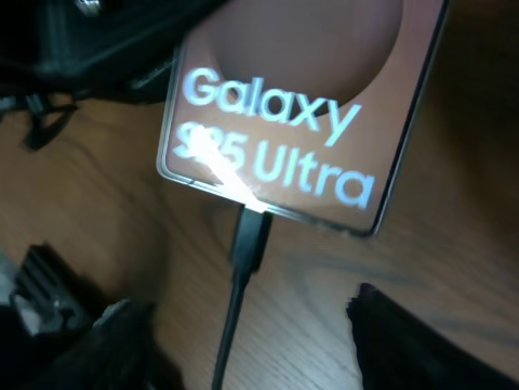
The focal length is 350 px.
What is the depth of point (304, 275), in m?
0.31
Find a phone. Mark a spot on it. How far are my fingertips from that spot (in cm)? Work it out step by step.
Where the fingertips would meet: pixel (237, 322), depth ~ 9.5 cm
Phone: pixel (300, 75), depth ~ 10.8 cm
Ahead = object depth - fingertip depth = 10.8 - 9.5 = 1.3 cm
Right of the fingertips ~ 1.9 cm
Down from the fingertips ~ -7.1 cm
Straight-line distance = sqrt(ahead**2 + right**2 + down**2) = sqrt(1.3**2 + 1.9**2 + (-7.1)**2) = 7.5 cm
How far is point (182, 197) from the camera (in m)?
0.40
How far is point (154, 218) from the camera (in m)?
0.41
